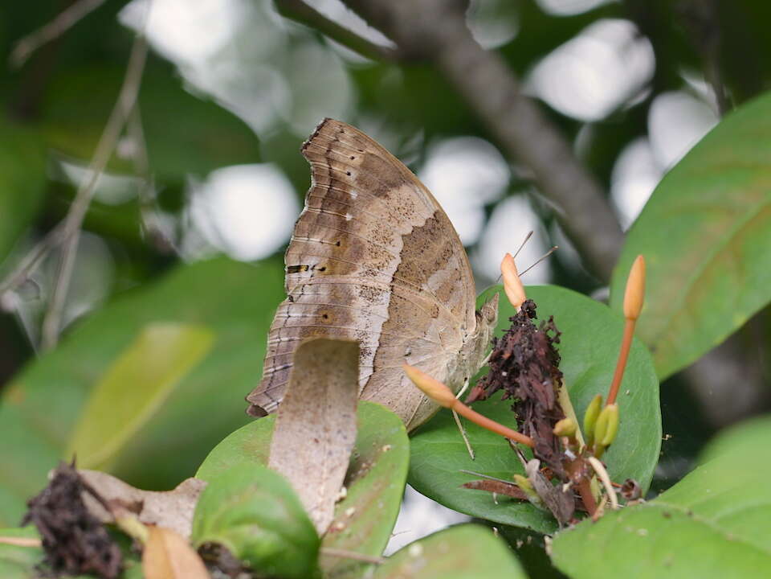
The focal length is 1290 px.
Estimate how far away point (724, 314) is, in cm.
17.4
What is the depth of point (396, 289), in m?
0.197
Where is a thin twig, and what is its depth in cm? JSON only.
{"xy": [89, 188], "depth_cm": 23.2}
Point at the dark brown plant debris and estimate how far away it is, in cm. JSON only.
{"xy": [528, 382], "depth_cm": 15.1}
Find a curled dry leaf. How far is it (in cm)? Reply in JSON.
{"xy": [318, 424], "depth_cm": 14.4}
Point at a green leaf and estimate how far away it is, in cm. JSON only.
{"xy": [582, 385], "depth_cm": 16.6}
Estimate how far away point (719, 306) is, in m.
0.176
